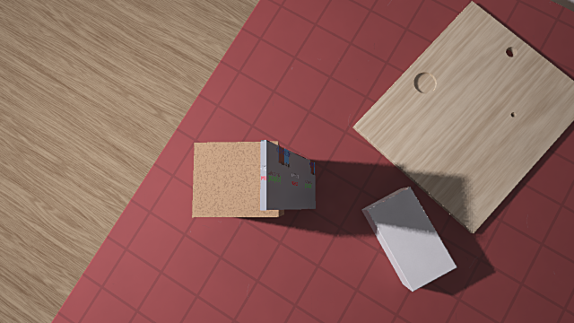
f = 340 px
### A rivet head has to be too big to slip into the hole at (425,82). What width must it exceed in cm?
Around 3 cm

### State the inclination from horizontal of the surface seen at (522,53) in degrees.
Around 0 degrees

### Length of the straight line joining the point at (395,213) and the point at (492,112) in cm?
Around 18 cm

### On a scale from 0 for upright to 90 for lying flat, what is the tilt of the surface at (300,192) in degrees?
Around 17 degrees

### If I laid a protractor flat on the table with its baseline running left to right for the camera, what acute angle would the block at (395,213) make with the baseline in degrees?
Around 62 degrees

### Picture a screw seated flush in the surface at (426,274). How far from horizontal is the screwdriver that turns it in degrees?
Around 90 degrees

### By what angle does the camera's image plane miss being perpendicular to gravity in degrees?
Around 8 degrees

